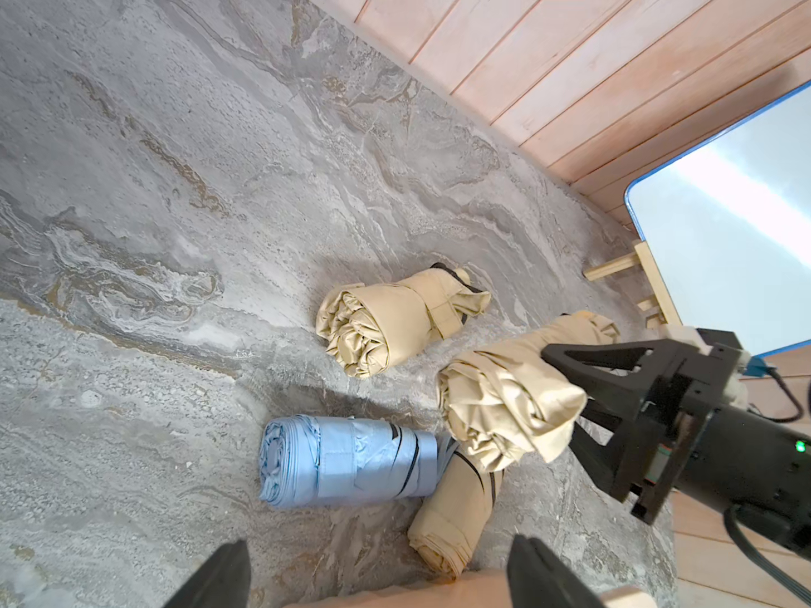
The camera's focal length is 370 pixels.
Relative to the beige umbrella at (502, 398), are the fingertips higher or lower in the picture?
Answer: lower
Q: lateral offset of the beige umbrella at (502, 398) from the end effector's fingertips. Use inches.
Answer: right by 2.9 inches
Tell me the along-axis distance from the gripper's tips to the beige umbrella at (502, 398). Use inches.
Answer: 4.9 inches
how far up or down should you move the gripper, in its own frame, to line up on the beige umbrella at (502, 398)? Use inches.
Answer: down by 1.7 inches
